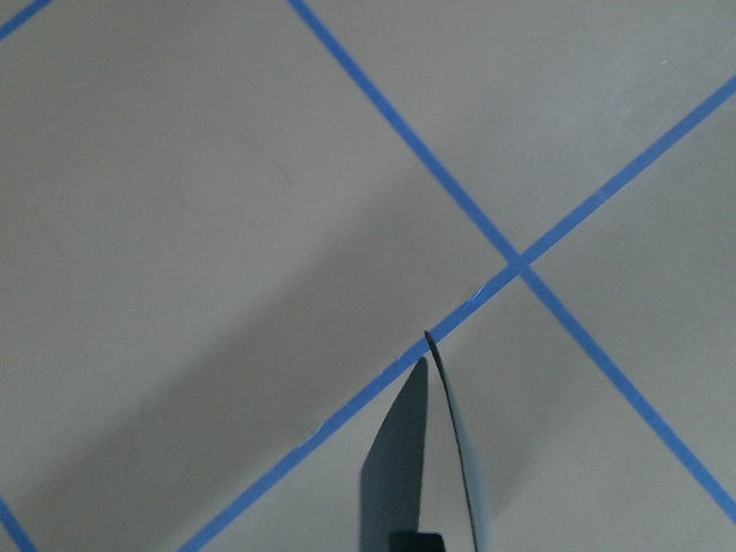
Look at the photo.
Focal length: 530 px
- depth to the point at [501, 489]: 0.36m
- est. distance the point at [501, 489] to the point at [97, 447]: 0.28m
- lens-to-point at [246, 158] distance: 0.39m
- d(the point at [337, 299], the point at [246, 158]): 0.13m
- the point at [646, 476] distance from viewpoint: 0.36m
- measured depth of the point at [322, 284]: 0.38m
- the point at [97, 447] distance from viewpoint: 0.37m
